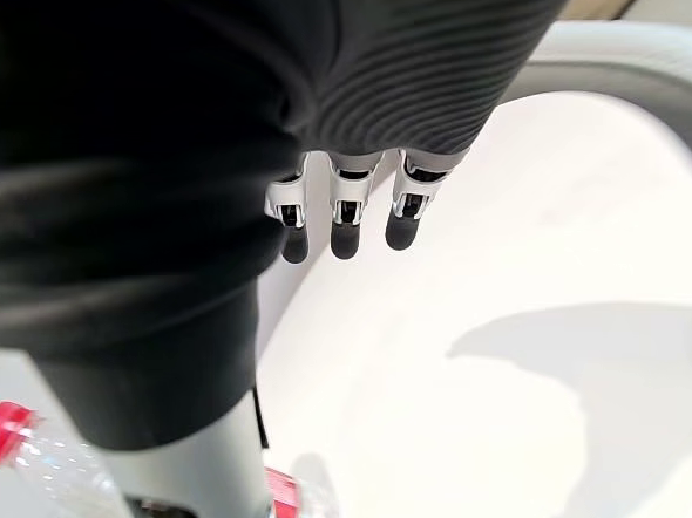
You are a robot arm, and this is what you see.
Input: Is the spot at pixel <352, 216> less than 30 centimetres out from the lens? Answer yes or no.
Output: Yes.
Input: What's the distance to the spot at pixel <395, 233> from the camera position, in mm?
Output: 168 millimetres.
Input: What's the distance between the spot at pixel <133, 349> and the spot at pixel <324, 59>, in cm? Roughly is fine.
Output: 5 centimetres.
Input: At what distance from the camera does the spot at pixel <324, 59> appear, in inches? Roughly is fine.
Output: 2 inches.
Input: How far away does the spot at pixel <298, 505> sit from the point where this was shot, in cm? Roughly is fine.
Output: 25 centimetres.
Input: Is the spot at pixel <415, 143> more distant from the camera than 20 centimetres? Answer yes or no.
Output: No.
